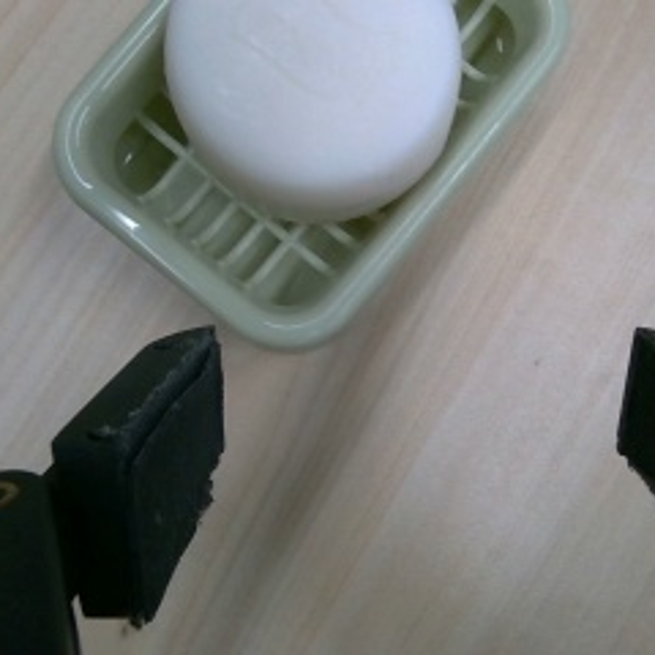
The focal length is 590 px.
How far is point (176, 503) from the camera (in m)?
0.078
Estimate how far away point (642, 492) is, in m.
0.182
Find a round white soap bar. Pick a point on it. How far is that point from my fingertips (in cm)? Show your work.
Where the fingertips would meet: pixel (421, 367), depth ≈ 11.4 cm
Round white soap bar: pixel (312, 83), depth ≈ 12.2 cm
Forward = object depth - fingertip depth = 12.2 - 11.4 = 0.8 cm
Right of the fingertips ≈ -2.2 cm
Down from the fingertips ≈ -5.8 cm
Straight-line distance = √(forward² + right² + down²) = √(0.8² + (-2.2)² + (-5.8)²) = 6.3 cm
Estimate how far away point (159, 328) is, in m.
0.170
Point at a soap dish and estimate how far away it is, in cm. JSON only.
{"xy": [285, 277], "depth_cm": 16.1}
